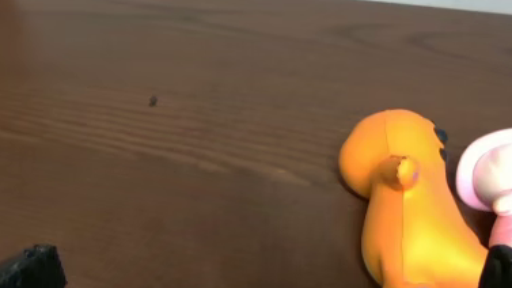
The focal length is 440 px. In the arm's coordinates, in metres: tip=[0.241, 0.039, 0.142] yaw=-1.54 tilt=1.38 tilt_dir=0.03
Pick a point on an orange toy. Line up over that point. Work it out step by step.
Orange toy: pixel (425, 254)
Spot straight below the gripper: below the image
Gap right in the image ≈ 0.085 m
Gap up in the image ≈ 0.079 m
Image right, in the arm's axes = (cos(yaw), sin(yaw)) = (cos(-1.54), sin(-1.54)) = (0.031, -1.000)
Image up, in the arm's axes = (-sin(yaw), cos(yaw)) = (1.000, 0.031)
Move = gap right * image right + gap up * image up = 0.085 * (0.031, -1.000) + 0.079 * (1.000, 0.031) = (0.082, -0.083) m
Goal = tip + move = (0.241, 0.039) + (0.082, -0.083) = (0.323, -0.044) m
Distance to move = sqrt(0.082^2 + (-0.083)^2) = 0.117 m
Lined up before moving (within 0.02 m)? 0.117 >= 0.02, so no
